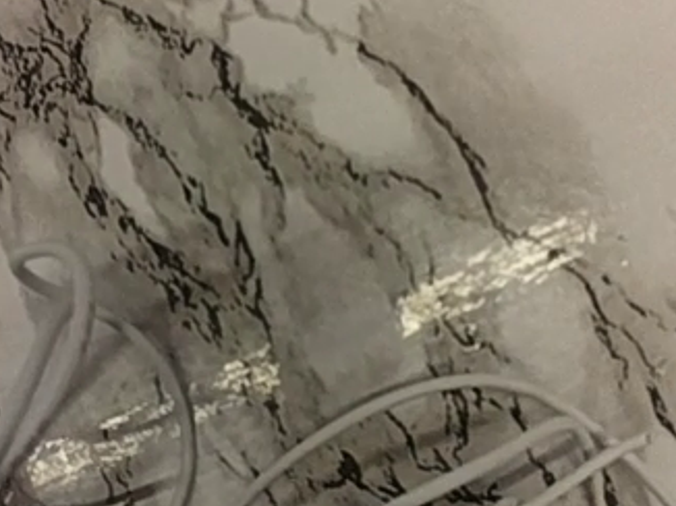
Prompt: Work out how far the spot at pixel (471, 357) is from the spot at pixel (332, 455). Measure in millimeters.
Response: It's about 24 millimeters.

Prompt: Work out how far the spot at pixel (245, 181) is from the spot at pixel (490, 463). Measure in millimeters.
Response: It's about 54 millimeters.

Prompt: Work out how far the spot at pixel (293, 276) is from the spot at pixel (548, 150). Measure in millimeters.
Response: It's about 42 millimeters.

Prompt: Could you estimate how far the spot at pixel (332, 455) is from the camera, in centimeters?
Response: Depth: 9.9 centimeters.

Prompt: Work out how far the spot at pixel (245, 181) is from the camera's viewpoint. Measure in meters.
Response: It's roughly 0.103 meters from the lens.

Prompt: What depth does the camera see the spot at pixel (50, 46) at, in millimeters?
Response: The spot at pixel (50, 46) sits about 106 millimeters away.

